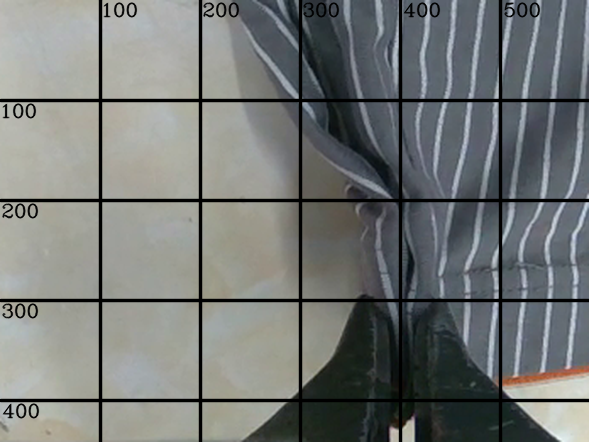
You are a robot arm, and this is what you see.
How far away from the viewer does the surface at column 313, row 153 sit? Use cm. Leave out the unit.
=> 15.7
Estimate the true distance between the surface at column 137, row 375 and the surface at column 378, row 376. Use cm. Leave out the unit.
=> 7.4
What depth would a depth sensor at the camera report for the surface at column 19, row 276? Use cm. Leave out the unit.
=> 15.4
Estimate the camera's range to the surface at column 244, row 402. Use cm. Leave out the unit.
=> 16.4
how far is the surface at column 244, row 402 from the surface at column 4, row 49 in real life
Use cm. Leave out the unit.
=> 8.6
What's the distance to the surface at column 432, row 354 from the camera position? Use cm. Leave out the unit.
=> 10.8
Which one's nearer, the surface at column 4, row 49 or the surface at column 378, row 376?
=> surface at column 378, row 376
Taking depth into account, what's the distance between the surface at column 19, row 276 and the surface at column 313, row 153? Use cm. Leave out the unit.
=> 6.3
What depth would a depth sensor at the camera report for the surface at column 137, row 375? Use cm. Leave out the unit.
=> 16.0
